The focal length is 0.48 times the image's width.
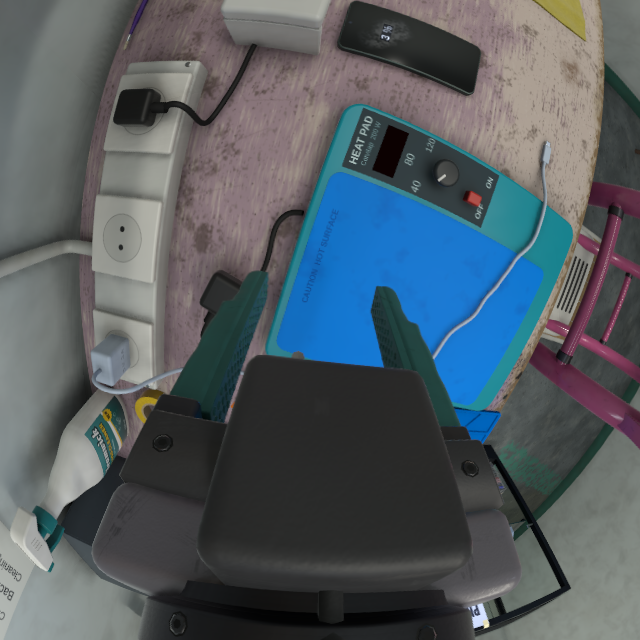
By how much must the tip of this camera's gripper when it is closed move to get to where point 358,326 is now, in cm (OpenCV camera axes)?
(4.0, 2.3, 15.2)

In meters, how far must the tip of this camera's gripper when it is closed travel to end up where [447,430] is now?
0.108

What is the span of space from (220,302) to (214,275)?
1.06 inches

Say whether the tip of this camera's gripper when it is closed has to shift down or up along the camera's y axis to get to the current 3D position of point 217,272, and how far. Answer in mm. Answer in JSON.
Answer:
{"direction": "up", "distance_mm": 30}

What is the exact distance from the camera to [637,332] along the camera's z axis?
50.46 inches

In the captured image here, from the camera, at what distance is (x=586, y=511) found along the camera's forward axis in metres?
1.460

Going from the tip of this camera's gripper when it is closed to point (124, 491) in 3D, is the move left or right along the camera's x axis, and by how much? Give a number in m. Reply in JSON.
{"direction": "left", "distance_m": 0.037}

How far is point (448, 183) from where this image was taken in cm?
24.9

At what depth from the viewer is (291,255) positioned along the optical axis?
31.1cm

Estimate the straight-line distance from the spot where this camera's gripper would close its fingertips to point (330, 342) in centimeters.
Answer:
16.4

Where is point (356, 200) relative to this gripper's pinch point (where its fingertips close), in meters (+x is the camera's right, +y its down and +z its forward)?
(0.034, -0.097, 0.102)

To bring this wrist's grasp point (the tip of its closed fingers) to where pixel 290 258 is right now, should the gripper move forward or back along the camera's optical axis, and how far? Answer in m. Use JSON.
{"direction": "forward", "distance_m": 0.144}

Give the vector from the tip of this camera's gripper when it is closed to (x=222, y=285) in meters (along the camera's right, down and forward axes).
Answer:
(-0.093, -0.017, 0.109)

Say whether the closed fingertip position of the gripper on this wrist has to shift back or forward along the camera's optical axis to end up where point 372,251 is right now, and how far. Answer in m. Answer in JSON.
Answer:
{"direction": "forward", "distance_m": 0.122}

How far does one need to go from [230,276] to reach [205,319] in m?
0.051

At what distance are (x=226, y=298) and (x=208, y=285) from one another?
2.2 centimetres

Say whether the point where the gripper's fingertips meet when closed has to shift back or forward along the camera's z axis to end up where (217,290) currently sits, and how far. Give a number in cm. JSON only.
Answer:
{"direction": "forward", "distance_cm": 11.0}

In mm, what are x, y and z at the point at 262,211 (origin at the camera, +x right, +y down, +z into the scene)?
(-58, -110, 292)

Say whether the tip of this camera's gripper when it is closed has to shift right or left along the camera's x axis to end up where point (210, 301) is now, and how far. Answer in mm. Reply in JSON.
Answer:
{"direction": "left", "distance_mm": 106}

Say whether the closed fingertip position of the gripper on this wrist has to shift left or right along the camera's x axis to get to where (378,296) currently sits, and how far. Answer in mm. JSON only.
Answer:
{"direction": "right", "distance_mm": 30}
